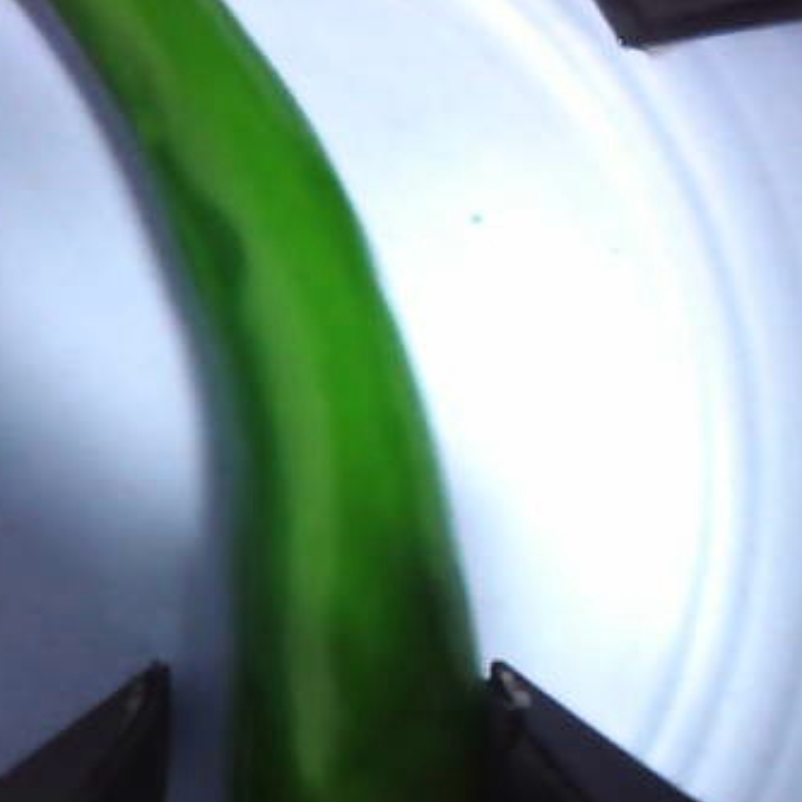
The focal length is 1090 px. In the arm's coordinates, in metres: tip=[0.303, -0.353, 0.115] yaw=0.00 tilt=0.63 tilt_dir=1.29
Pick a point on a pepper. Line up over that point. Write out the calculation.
Pepper: pixel (323, 504)
Going straight down, the gripper lands at: (328, 701)
Error right in the image ≈ -0.001 m
Error up in the image ≈ 0.025 m
Image right, in the arm's axes = (cos(yaw), sin(yaw)) = (cos(0.00), sin(0.00)) = (1.000, 0.000)
Image up, in the arm's axes = (-sin(yaw), cos(yaw)) = (0.000, 1.000)
Move = error right · image right + error up · image up = -0.001 · (1.000, 0.000) + 0.025 · (0.000, 1.000) = (-0.001, 0.025) m
New position = tip + move = (0.303, -0.353) + (-0.001, 0.025) = (0.302, -0.328) m
Length of the move = √((-0.001)² + 0.025²) = 0.025 m
Lined up to begin with (within 0.02 m)? 0.025 ≥ 0.02, so no
